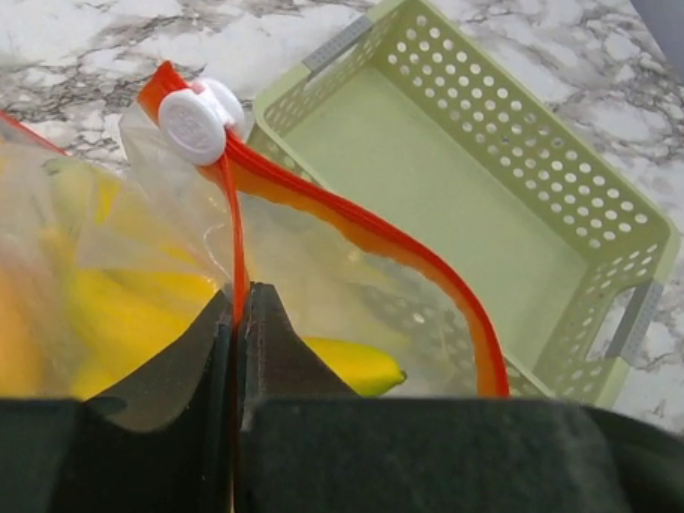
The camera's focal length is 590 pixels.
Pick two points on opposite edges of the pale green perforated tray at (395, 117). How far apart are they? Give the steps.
Actual span ≈ 29.3 cm
Edge pixels: (319, 50), (637, 347)
Span in the image = √((637 − 319)² + (347 − 50)²) = 435 px
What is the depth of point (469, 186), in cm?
51.1
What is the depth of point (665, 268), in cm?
42.9
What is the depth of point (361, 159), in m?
0.486
